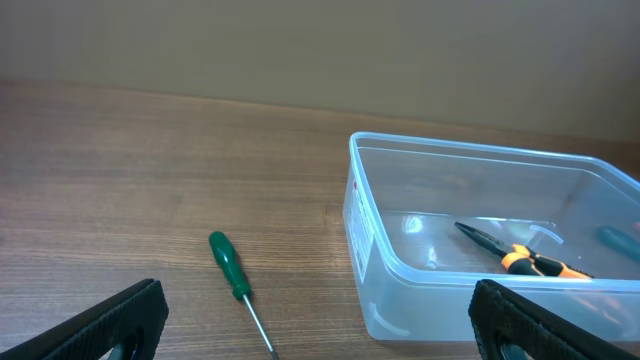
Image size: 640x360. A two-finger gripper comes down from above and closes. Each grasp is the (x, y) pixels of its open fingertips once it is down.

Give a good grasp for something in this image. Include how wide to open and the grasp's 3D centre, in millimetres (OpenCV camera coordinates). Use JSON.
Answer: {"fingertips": [[208, 276], [249, 263]], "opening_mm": 37, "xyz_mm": [-81, 78, 286]}

